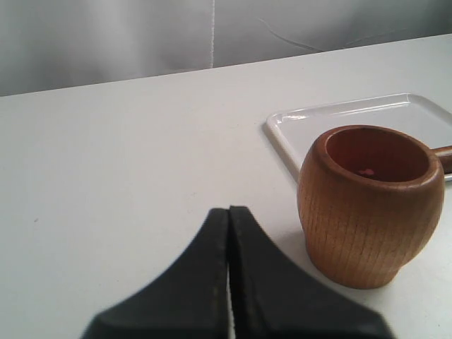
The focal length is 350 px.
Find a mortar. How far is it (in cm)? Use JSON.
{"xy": [371, 203], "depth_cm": 21.9}
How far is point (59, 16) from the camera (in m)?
0.58
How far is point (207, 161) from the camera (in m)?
0.43
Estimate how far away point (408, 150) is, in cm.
26.4
